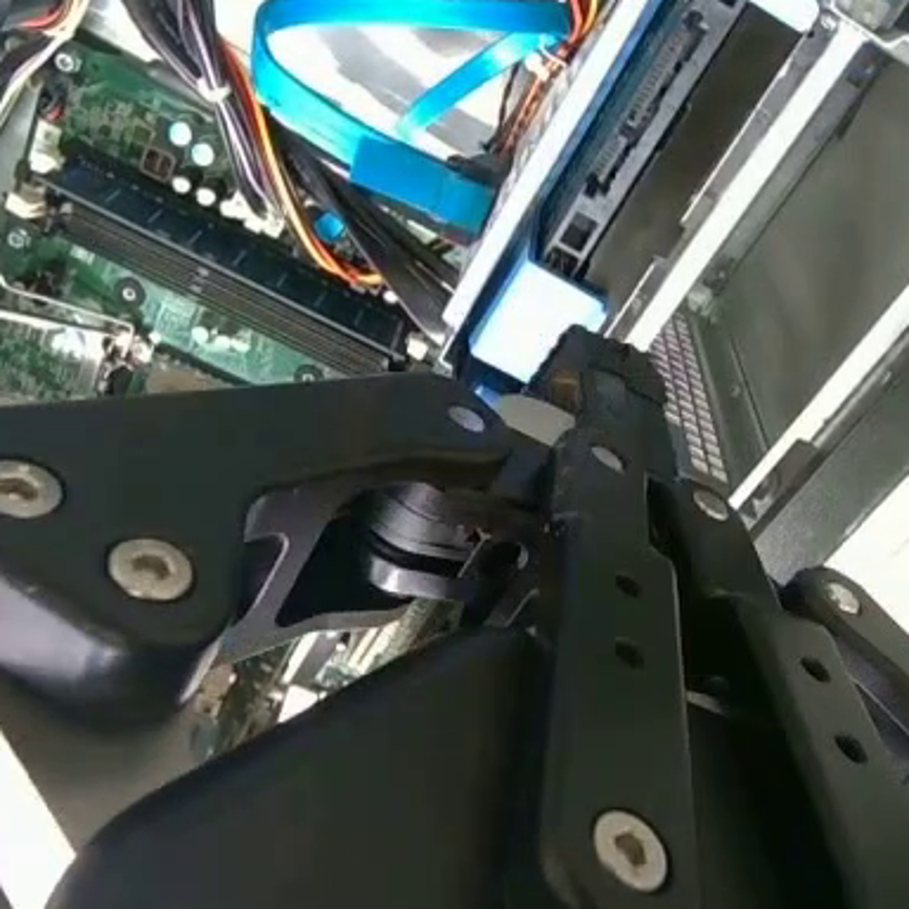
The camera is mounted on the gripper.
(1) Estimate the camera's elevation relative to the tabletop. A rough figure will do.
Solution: 0.34 metres.
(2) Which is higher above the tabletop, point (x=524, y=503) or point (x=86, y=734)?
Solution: Point (x=86, y=734).
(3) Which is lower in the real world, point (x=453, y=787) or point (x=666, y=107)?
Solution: Point (x=666, y=107).
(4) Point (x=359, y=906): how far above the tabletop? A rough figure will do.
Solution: 0.31 metres.
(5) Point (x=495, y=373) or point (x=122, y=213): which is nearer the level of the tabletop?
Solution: Point (x=122, y=213).
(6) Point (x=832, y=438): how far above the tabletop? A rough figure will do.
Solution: 0.17 metres.
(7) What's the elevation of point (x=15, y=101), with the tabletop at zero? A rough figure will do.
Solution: 0.00 metres.
